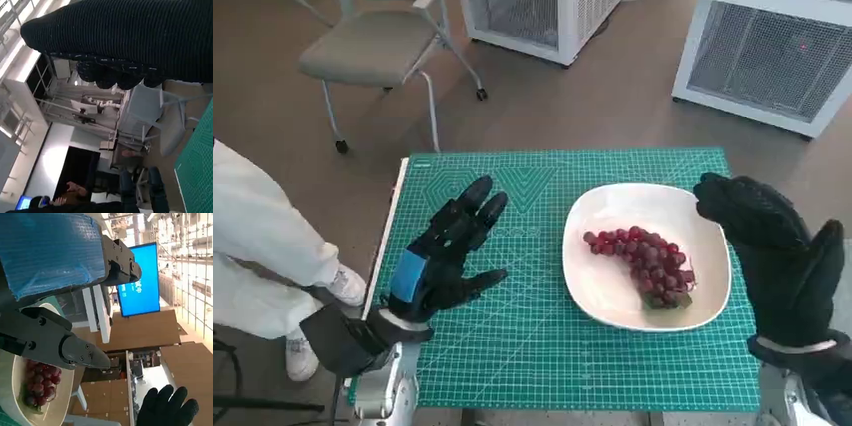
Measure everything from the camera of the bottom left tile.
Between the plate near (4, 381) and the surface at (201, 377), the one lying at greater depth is the surface at (201, 377).
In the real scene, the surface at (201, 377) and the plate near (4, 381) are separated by 2.95 m, point to point.
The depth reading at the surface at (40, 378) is 0.33 m.
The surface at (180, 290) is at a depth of 5.05 m.
